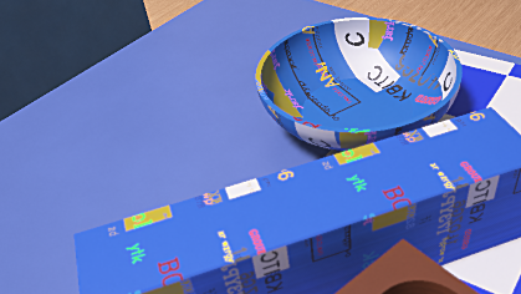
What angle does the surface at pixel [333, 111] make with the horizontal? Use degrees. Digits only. 0
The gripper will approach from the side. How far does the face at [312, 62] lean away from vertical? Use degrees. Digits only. 45
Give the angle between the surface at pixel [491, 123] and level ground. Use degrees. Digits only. 0
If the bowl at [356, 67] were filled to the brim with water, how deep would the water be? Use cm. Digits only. 3.1
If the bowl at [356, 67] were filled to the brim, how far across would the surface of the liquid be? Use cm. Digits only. 11.7
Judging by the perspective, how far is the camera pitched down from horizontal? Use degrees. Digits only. 40
